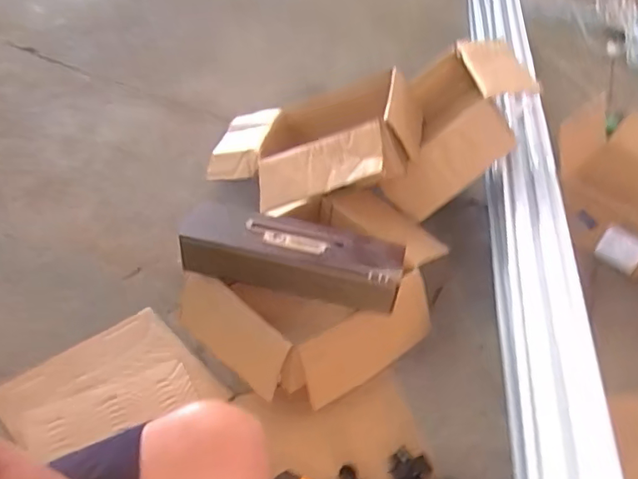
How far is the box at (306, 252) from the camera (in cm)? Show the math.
Edges: (178, 232), (402, 279)
Actual size ~ 39.8 cm
Apparent size = sqrt((402 - 178)**2 + (279 - 232)**2) = 229 px
Focal length ~ 540 px
Depth = focal length * actual size / apparent size = 540 * 39.8 / 229 = 93.9 cm
